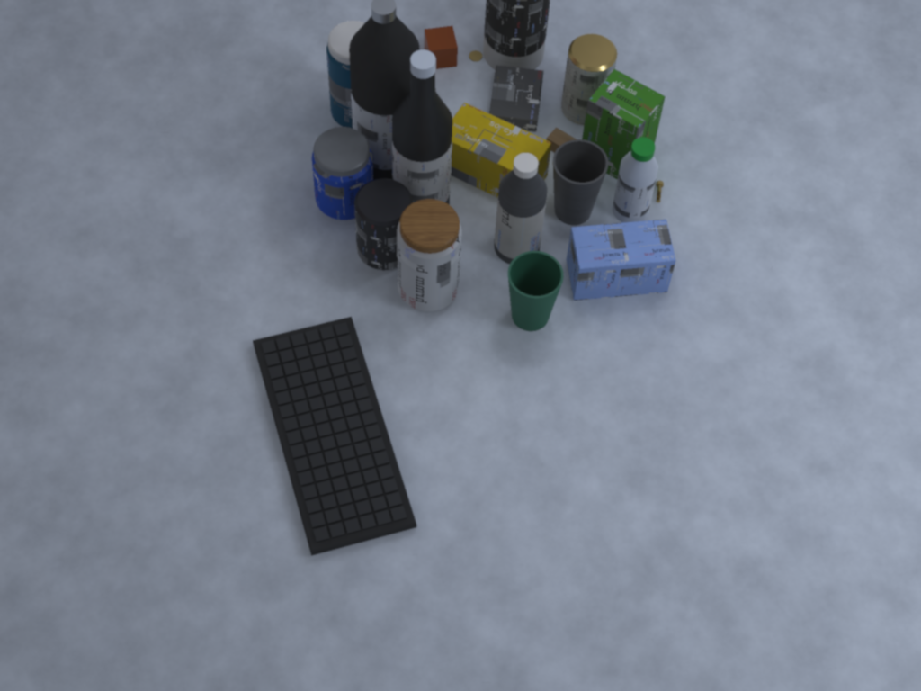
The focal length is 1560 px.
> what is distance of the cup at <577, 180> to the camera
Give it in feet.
~6.9 ft
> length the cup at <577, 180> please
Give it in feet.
~0.4 ft
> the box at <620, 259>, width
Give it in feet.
~0.3 ft
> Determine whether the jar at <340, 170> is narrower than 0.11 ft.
No
